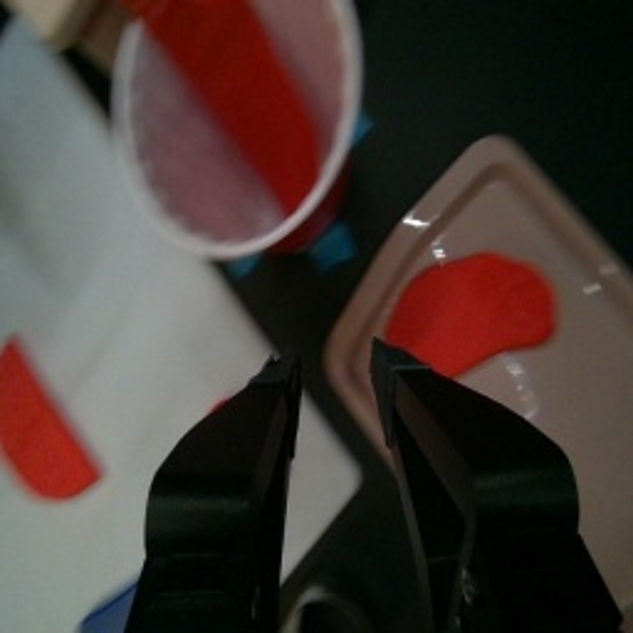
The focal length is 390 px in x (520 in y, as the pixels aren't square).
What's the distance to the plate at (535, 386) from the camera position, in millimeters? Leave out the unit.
235
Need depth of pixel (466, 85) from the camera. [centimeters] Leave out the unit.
25
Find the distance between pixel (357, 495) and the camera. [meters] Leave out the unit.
0.27
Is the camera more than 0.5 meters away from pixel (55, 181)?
no
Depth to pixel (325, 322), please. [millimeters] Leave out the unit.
277
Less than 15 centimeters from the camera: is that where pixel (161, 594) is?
yes
